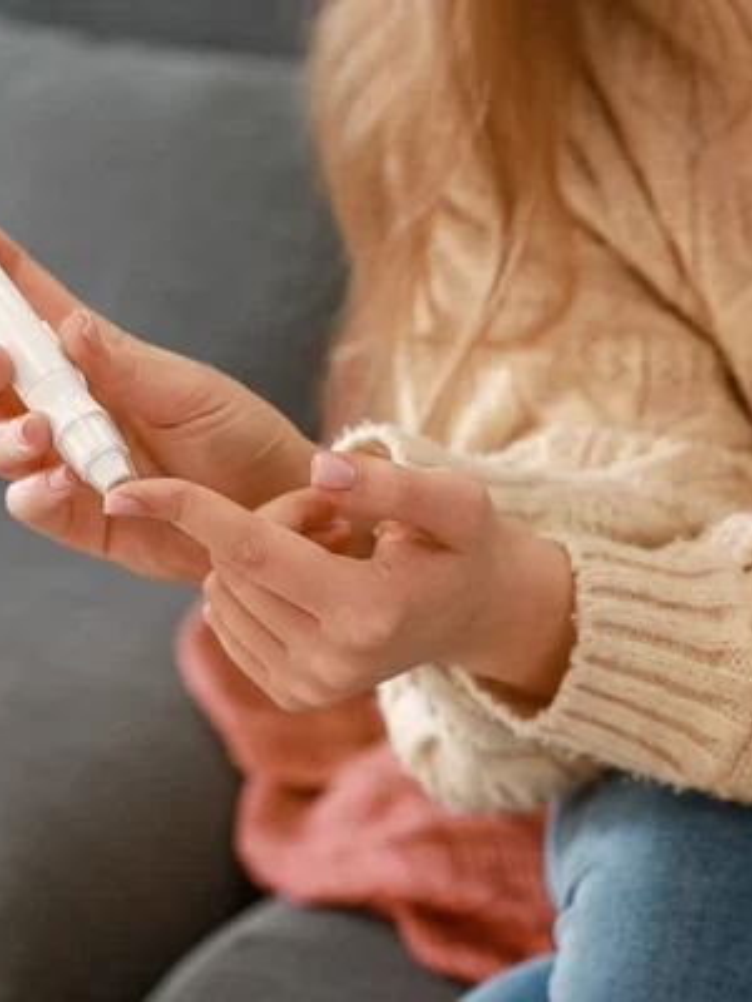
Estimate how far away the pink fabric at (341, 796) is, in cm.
101.0
